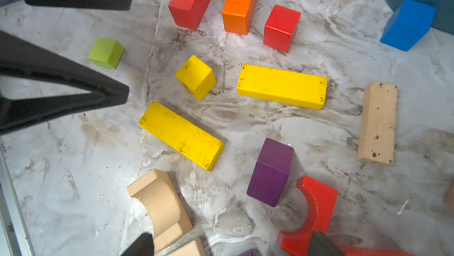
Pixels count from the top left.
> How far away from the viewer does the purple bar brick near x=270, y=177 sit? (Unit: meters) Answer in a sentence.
It's 0.180m away.
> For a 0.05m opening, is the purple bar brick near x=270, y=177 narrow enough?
yes
